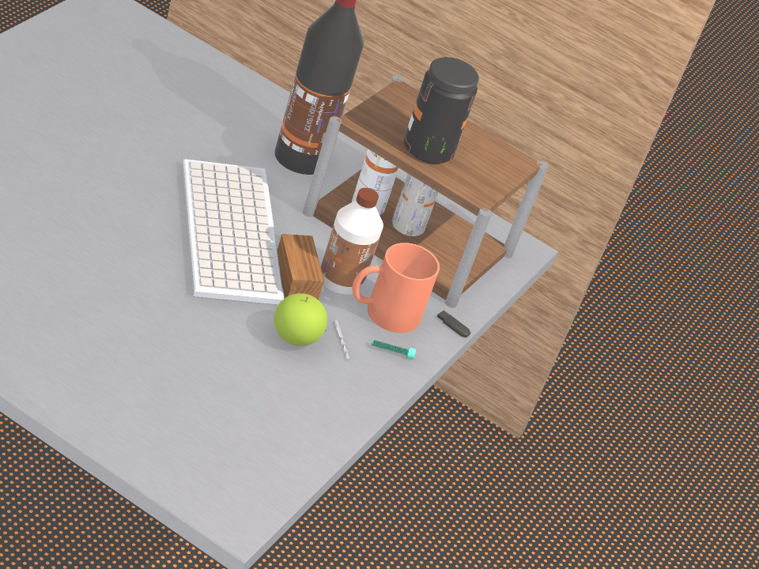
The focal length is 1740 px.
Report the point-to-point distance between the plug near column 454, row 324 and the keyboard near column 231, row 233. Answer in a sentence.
A string stretched from the plug near column 454, row 324 to the keyboard near column 231, row 233 would measure 0.35m.
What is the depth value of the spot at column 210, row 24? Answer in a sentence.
Relative to the camera, the spot at column 210, row 24 sits at a depth of 3.27m.
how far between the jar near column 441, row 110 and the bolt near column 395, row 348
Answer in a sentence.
The bolt near column 395, row 348 lies at a distance from the jar near column 441, row 110 of about 0.35m.
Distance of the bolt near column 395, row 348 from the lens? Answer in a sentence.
Measured from the camera, the bolt near column 395, row 348 is 2.47m away.
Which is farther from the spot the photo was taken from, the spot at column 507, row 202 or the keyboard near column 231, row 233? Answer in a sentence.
Between the spot at column 507, row 202 and the keyboard near column 231, row 233, the object deeper in the scene is the spot at column 507, row 202.
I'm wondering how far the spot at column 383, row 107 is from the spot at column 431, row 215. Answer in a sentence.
Between the spot at column 431, row 215 and the spot at column 383, row 107, the distance is 0.21m.
